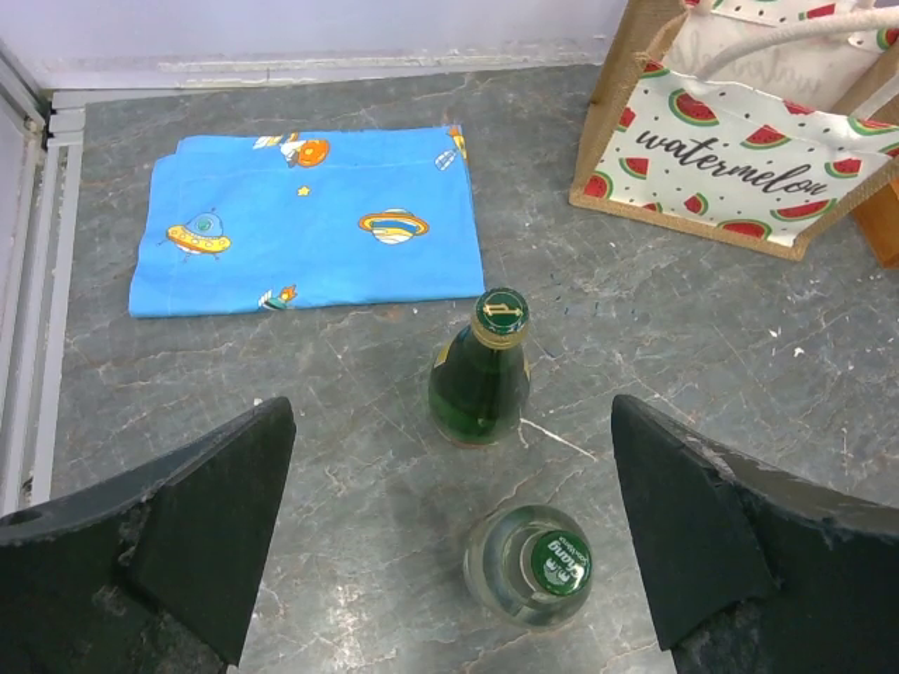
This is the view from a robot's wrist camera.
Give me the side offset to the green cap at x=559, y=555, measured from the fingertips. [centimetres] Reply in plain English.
The lateral shift required before the jaws line up with the green cap at x=559, y=555 is 4.6 cm to the right.

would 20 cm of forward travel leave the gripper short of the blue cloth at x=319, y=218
Yep.

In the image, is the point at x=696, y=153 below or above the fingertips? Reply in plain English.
In the image, the point at x=696, y=153 is above the fingertips.

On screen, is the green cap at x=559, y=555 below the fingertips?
Yep.

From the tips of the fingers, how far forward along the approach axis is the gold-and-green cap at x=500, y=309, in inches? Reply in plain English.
In the pointing direction, the distance still to close between the jaws and the gold-and-green cap at x=500, y=309 is 3.7 in.

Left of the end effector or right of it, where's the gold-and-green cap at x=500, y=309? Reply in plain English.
With the gripper as reference, the gold-and-green cap at x=500, y=309 sits to the right.

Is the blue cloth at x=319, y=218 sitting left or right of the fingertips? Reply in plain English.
Relative to my fingers, the blue cloth at x=319, y=218 is on my left.

